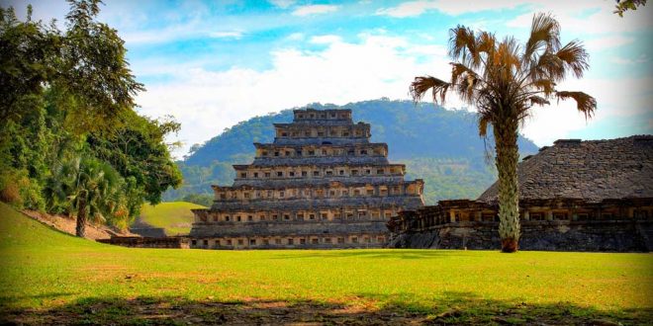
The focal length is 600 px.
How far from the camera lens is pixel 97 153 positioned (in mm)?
52562

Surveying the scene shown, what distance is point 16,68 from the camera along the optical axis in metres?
10.4

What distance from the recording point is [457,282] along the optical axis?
36.0ft

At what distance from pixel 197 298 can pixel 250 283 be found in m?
2.15

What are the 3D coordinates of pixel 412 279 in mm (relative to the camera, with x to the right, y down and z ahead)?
(1641, 2228, 11461)

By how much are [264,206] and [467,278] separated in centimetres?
4622

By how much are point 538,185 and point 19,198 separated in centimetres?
3106

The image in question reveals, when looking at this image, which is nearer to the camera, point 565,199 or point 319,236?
point 565,199

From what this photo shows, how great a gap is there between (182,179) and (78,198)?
24.3 metres

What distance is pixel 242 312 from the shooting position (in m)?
7.87

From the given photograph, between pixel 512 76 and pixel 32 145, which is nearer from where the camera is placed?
pixel 512 76

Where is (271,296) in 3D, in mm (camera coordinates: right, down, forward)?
(-841, 2053, 9156)

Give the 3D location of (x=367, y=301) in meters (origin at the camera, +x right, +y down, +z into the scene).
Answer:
(0.60, 2.03, 8.71)

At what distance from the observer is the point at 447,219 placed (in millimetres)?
26391

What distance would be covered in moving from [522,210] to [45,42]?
2057 centimetres

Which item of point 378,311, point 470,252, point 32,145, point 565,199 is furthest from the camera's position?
point 32,145

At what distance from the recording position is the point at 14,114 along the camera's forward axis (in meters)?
11.4

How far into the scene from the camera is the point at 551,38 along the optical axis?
20.0m

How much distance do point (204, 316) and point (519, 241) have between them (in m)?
20.3

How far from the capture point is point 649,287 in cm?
968

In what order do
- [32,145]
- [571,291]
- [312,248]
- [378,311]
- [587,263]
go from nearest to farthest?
[378,311] → [571,291] → [587,263] → [32,145] → [312,248]

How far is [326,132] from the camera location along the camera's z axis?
65312mm

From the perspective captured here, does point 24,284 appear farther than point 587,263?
No
